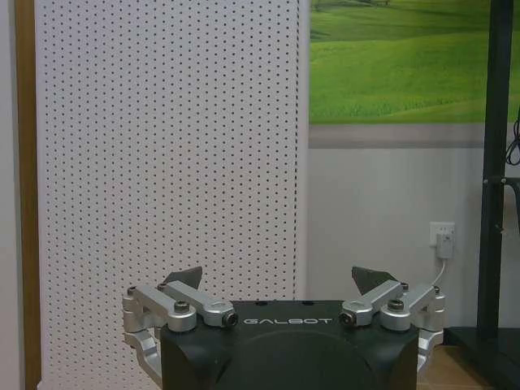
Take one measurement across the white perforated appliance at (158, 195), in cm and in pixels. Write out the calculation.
Physical size ~ 52.5 cm
Edges: (39, 195), (300, 195)
Apparent size = 300 - 39 = 261 px
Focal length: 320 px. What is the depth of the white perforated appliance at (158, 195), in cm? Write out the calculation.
Depth = focal length * physical size / apparent size = 320 * 52.5 / 261 = 64.4 cm
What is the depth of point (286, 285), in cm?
62.1
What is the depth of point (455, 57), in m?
1.07
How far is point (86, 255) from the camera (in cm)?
64.6
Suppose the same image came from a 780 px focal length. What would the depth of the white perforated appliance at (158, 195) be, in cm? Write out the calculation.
Depth = focal length * physical size / apparent size = 780 * 52.5 / 261 = 156.9 cm
